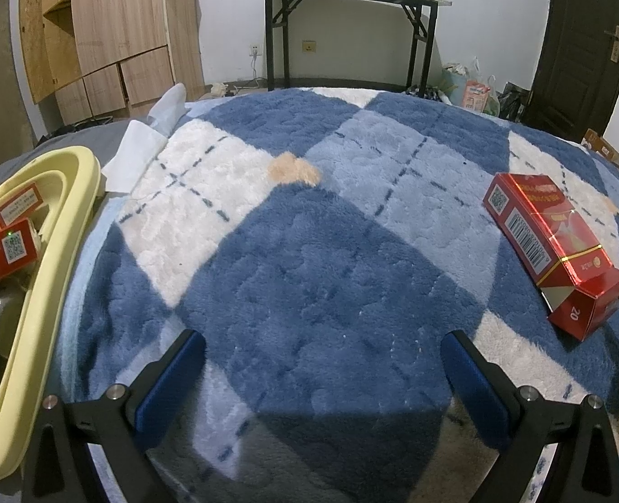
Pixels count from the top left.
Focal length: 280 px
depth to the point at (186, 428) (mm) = 90
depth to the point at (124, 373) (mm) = 100
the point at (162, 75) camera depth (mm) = 1302
